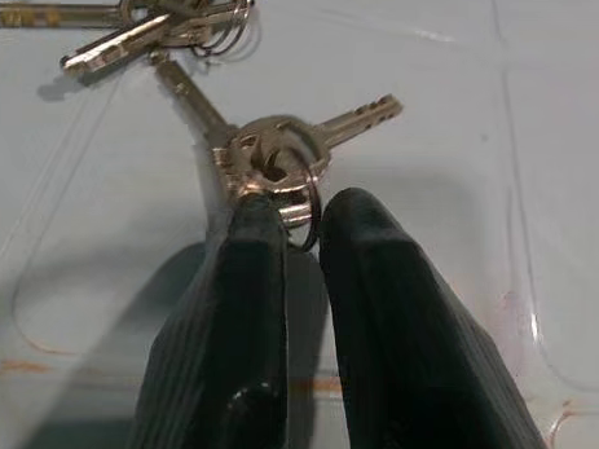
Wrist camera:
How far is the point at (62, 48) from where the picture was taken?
123 millimetres.
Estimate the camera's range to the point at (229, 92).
125 millimetres.
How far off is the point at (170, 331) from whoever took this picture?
71 millimetres.
